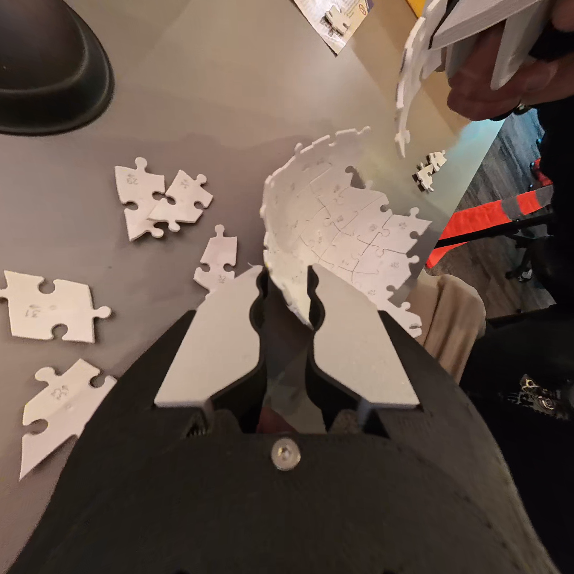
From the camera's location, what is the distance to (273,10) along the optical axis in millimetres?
212

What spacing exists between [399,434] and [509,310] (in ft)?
9.046

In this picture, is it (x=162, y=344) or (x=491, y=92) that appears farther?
(x=491, y=92)

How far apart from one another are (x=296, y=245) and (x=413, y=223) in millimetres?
87

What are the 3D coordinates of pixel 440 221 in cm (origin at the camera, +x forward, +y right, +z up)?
(29.4, 18.8, 8.0)

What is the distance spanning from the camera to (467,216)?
1320mm

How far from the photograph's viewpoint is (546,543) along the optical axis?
0.162 m

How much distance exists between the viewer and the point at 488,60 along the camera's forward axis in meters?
0.149

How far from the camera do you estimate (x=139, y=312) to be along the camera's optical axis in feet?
0.402

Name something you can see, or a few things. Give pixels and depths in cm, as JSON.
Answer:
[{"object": "desk", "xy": [217, 93], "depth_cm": 16.9}, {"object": "half-built shell", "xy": [341, 223], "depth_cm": 17.2}]

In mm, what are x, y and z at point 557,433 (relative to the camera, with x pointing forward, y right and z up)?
(182, 204, -111)

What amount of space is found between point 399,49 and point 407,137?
0.341m

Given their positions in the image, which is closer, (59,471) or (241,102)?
(59,471)

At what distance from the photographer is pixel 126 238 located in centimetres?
12.5

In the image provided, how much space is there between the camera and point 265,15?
0.206m

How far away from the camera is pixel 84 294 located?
111mm

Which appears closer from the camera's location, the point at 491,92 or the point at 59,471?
the point at 59,471

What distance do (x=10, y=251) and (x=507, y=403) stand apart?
359 mm
